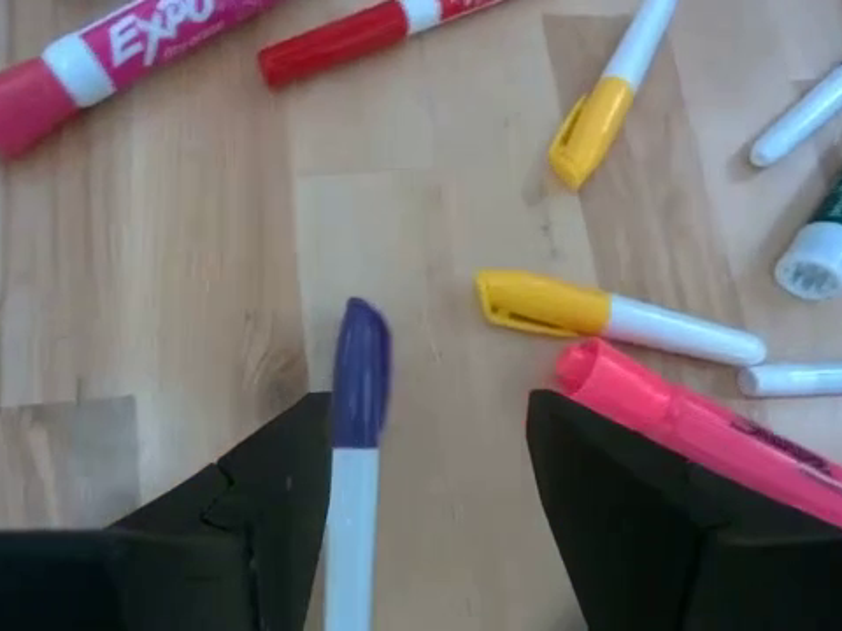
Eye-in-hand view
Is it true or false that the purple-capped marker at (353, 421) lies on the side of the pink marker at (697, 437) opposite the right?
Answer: true
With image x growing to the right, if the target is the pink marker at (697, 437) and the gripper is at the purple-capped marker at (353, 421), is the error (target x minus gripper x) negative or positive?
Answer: positive
